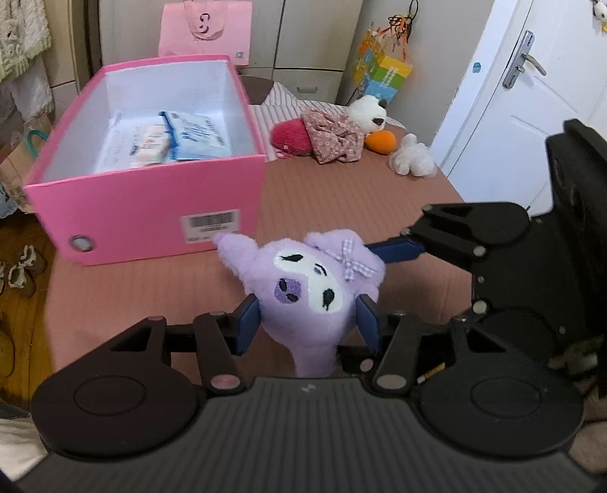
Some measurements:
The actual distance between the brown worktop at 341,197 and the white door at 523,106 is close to 88.1cm.
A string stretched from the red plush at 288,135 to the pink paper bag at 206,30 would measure 71.6cm.
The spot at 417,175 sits 41.8cm from the camera.
